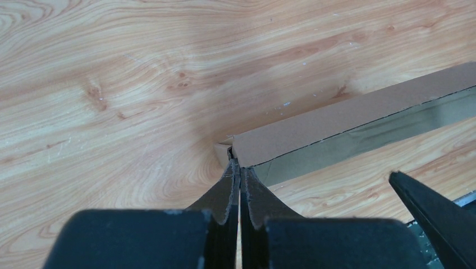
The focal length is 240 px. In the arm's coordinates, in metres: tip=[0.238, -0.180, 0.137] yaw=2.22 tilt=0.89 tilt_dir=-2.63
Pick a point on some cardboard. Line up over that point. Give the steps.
Cardboard: at (266, 142)
Going straight down, the gripper lands at: (220, 150)
Offset right in the picture: about 0.014 m
Offset up in the picture: about 0.015 m
Picture right, in the arm's axes = (cos(yaw), sin(yaw)) = (cos(2.22), sin(2.22)) = (-0.605, 0.797)
Picture up, in the arm's axes = (-sin(yaw), cos(yaw)) = (-0.797, -0.605)
Move = offset right * picture right + offset up * picture up = 0.014 * (-0.605, 0.797) + 0.015 * (-0.797, -0.605) = (-0.020, 0.002) m
Goal = tip + move = (0.238, -0.180) + (-0.020, 0.002) = (0.218, -0.178) m
Length of the move = sqrt((-0.020)^2 + 0.002^2) = 0.02010 m
Lined up before the move (within 0.02 m)? 0.02010 >= 0.02, so no
